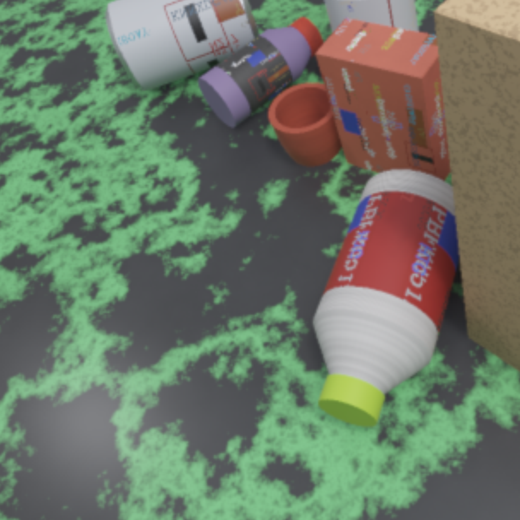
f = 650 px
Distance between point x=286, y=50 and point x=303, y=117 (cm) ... 5.6
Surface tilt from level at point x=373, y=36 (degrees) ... 0
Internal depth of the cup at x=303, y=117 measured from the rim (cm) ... 3.3
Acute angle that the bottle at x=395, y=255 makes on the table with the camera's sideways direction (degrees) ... 67
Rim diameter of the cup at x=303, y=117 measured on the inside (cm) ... 4.0
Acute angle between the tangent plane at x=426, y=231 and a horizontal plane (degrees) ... 35
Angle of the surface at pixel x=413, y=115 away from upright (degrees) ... 0
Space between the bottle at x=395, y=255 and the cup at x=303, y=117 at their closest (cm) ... 6.7
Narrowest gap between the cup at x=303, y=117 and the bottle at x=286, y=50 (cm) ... 3.2
